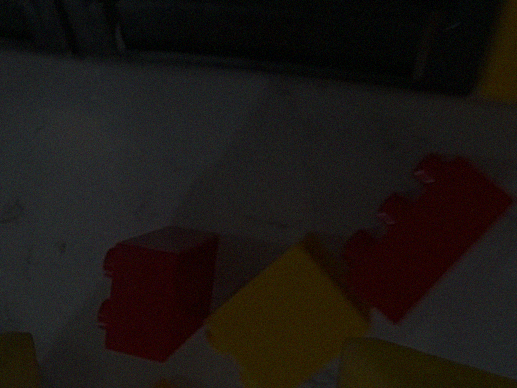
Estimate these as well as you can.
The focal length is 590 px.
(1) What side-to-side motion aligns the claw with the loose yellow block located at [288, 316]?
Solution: right by 2.9 cm
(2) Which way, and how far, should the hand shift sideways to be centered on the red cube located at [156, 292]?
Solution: left by 1.0 cm
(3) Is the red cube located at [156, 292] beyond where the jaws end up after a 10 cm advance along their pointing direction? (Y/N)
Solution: N
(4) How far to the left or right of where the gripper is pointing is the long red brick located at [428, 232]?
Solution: right by 6.5 cm
